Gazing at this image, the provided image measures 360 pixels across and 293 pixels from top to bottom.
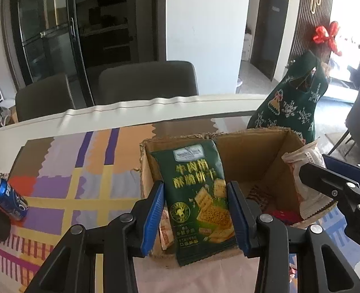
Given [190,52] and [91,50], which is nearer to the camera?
[190,52]

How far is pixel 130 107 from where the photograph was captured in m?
0.561

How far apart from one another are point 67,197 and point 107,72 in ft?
1.472

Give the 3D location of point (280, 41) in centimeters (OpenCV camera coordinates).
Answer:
(162.7, -174.4, 214.5)

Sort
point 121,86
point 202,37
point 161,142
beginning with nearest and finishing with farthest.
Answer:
point 161,142
point 121,86
point 202,37

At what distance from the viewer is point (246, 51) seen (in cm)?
293.5

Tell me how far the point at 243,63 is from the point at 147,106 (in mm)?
3180

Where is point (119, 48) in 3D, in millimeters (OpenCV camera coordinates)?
(-1135, -1752, 2667)

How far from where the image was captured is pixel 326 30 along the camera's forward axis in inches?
52.35

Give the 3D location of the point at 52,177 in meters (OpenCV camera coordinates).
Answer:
(-0.333, 0.082, 0.358)

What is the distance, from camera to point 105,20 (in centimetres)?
243.7

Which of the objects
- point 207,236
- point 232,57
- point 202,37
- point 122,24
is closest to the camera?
point 207,236

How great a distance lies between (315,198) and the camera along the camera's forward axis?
103 millimetres

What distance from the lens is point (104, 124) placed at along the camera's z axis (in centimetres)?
50.2

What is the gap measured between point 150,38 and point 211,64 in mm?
551

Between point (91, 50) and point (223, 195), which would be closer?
point (223, 195)

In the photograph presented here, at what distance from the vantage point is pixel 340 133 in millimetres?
1523

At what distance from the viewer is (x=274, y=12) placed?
2084 mm

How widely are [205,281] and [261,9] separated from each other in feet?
12.200

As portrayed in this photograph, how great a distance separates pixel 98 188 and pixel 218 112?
0.411m

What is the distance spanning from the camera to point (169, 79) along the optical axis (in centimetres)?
59.7

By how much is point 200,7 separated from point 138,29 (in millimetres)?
548

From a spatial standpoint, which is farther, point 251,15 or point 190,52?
point 251,15
